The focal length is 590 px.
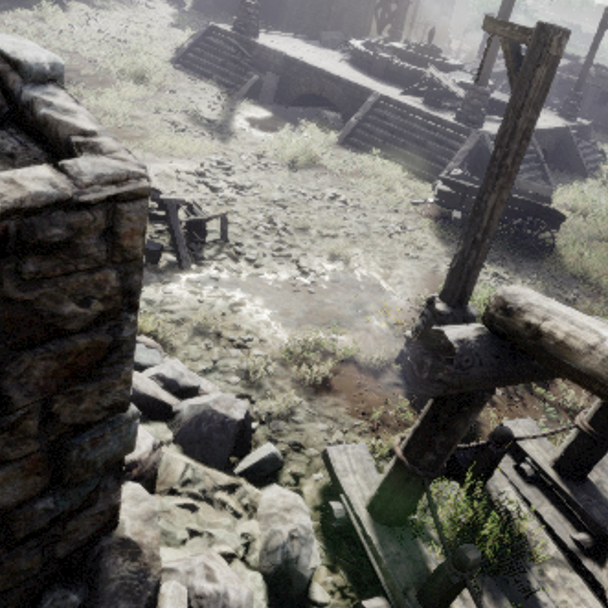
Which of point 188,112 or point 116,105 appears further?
point 188,112

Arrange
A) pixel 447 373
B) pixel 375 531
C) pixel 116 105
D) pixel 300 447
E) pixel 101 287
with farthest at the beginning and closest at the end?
pixel 116 105
pixel 300 447
pixel 375 531
pixel 447 373
pixel 101 287

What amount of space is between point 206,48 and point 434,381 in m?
20.3

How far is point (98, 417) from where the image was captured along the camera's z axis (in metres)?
3.49

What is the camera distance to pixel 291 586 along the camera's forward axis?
5.06 meters

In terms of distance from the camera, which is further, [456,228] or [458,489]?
[456,228]

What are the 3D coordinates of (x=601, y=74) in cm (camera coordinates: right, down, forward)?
(1817, -1409, 3254)

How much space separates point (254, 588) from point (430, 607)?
1.39 meters

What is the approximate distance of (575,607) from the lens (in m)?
5.30

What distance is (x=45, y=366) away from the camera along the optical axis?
120 inches

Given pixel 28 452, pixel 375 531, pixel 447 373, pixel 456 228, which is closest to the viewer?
pixel 28 452

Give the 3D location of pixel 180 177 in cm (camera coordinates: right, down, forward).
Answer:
(-250, -272, 1269)

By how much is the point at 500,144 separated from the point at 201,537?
16.5ft

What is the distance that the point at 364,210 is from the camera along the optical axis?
43.8ft

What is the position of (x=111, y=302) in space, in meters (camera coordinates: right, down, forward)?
(-0.93, -0.03, 3.11)

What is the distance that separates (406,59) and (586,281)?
13544mm

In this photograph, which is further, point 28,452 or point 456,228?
point 456,228

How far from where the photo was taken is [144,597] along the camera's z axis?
4.05 m

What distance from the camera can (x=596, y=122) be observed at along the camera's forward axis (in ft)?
112

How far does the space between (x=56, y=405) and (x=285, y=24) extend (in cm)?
3696

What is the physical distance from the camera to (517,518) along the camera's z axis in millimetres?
5693

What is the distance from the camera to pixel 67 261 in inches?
110

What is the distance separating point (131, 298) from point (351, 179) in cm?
1215
